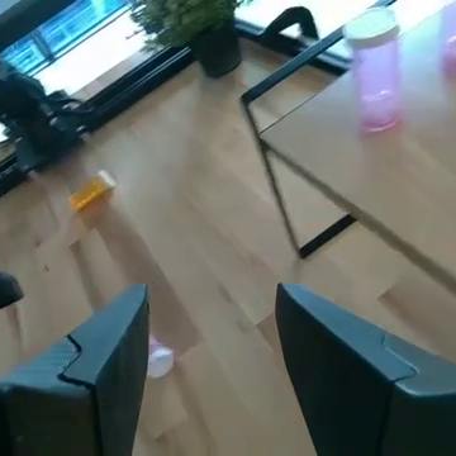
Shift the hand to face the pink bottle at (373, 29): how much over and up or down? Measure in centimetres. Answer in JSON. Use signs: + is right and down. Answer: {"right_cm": 8.4, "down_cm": -7.7}
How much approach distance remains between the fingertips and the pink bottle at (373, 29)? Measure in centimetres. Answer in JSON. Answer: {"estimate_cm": 12.9}
